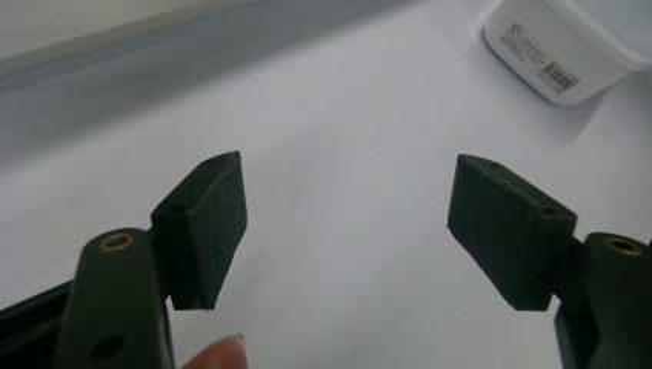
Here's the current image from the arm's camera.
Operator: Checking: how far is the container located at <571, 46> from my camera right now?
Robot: 24.8 cm
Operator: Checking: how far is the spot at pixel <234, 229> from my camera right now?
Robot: 9.7 cm
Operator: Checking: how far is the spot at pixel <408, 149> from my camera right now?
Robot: 22.5 cm
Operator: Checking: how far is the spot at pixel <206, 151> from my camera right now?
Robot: 18.1 cm
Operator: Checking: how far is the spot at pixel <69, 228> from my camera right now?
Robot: 14.8 cm
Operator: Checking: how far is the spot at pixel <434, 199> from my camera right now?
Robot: 21.6 cm
